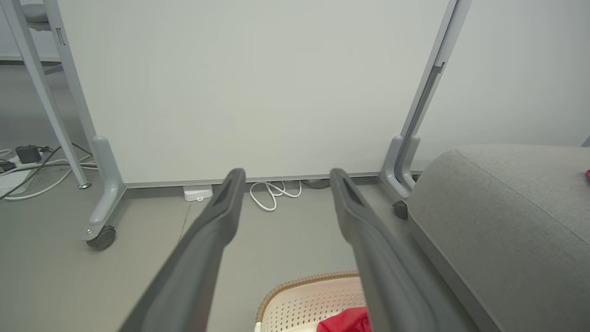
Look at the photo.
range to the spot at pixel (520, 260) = 371 millimetres
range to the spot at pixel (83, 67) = 506 millimetres
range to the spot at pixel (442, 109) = 799 millimetres
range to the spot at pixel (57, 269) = 511 millimetres
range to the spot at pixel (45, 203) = 680 millimetres
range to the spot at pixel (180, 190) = 803 millimetres
